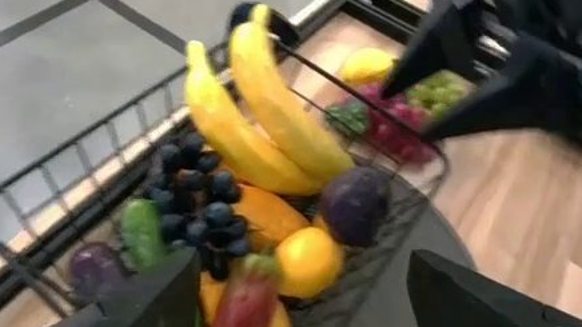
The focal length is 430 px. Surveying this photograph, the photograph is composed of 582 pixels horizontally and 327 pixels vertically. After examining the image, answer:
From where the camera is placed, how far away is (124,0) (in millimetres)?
1920

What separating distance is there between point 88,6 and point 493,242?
6.302 ft

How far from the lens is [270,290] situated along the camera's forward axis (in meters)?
0.304

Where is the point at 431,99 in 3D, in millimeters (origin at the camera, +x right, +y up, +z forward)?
(164, 74, 517)

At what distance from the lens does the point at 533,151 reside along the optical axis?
0.560m

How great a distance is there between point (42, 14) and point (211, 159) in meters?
1.842

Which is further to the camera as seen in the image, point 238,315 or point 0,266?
point 0,266

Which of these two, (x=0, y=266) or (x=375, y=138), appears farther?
(x=375, y=138)

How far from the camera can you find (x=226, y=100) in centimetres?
34.1

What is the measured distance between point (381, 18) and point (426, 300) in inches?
24.05

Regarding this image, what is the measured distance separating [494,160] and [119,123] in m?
1.294

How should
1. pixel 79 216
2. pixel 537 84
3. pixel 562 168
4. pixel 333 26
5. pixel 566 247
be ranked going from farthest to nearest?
pixel 333 26 → pixel 562 168 → pixel 566 247 → pixel 79 216 → pixel 537 84

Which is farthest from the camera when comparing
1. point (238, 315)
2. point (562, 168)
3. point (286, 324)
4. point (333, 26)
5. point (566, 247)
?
point (333, 26)

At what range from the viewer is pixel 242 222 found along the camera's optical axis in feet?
1.033

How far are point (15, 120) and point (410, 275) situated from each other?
1.660 meters

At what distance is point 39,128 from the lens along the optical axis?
143.7cm

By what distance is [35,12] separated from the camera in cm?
177.4

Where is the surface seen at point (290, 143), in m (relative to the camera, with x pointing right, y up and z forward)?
(-0.001, 0.016, 0.362)

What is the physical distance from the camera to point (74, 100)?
153.6cm

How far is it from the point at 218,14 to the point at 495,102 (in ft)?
6.237

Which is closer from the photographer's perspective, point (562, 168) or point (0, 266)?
point (0, 266)

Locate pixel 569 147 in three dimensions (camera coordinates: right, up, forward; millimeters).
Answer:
(362, 20, 576)

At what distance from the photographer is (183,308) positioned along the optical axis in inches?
3.47
